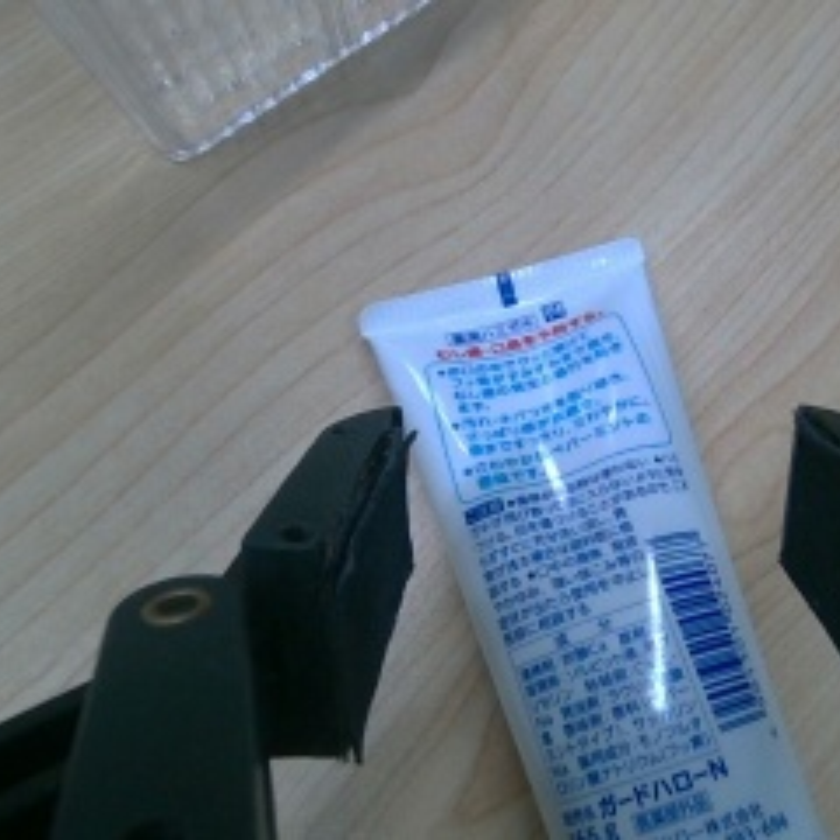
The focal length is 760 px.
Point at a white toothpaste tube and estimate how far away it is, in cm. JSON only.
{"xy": [526, 362], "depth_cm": 15.1}
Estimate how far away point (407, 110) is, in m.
0.180
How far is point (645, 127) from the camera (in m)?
0.180
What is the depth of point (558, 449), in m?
0.139
